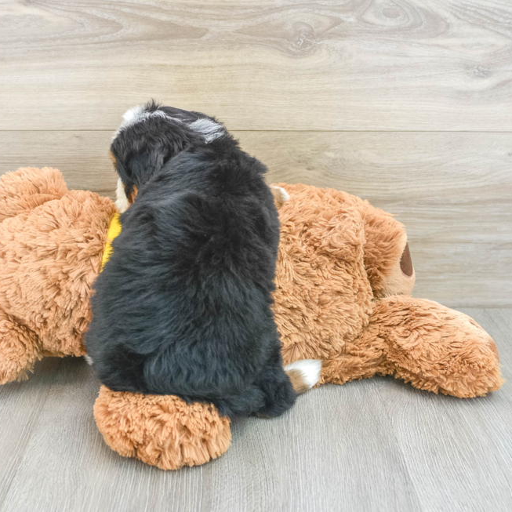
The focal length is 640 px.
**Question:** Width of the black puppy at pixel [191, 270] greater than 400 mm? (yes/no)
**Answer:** No

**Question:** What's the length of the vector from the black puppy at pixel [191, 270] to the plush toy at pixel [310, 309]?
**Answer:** Approximately 171 mm

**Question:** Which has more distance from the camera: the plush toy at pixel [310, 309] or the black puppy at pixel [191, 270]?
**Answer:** The plush toy

